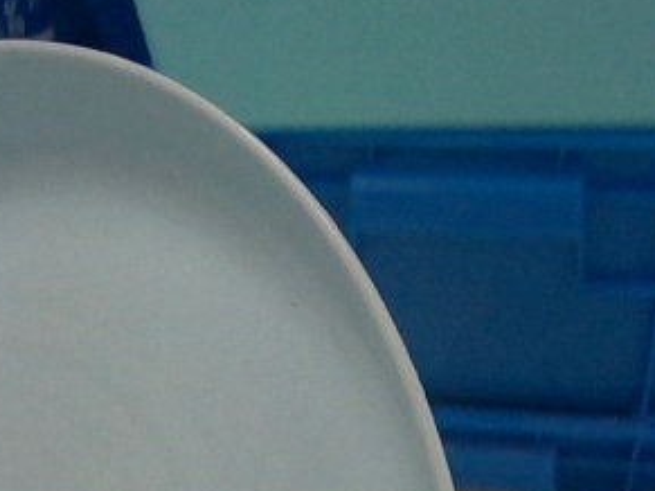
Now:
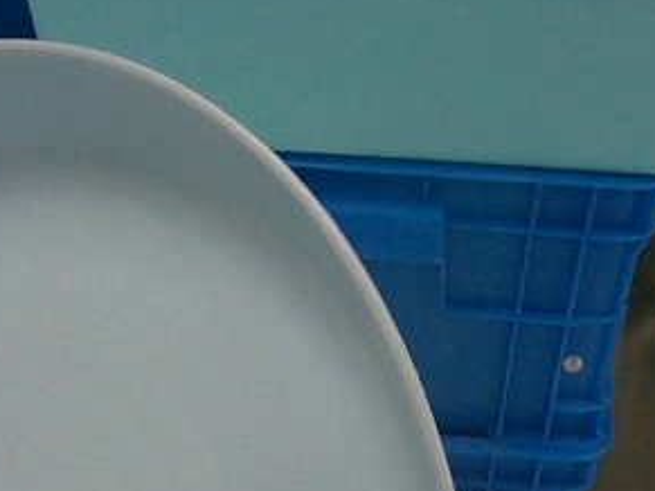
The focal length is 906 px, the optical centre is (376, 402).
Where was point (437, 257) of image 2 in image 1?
[576, 234]
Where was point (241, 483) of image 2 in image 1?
moved
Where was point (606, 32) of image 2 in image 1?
out of view
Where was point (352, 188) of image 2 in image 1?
[480, 163]
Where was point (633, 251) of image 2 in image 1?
out of view
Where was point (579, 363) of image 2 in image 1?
out of view
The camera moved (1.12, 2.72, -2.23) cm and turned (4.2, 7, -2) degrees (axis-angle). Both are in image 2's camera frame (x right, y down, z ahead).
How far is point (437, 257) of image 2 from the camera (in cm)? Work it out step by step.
Match in image 1: (576, 234)
Lens distortion: small
Without the rotation = (576, 234) rotated by (-4.2, -7, 2) degrees = (465, 309)
Shift in y = 309 - 257 = 52 px
Pixels from centre = 309 - 402 = -93 px
Depth = (focal length * move down - pixels from centre * move ahead) / shift = (906 * 2.72 - (-93) * (-2.23)) / 52 = (2464.32 - 207.39) / 52 = 2256.93 / 52 = 43.4 cm
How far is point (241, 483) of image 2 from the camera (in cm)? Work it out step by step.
Match in image 1: it moved, so can't triangulate
Depth by eye: about 12.0 cm
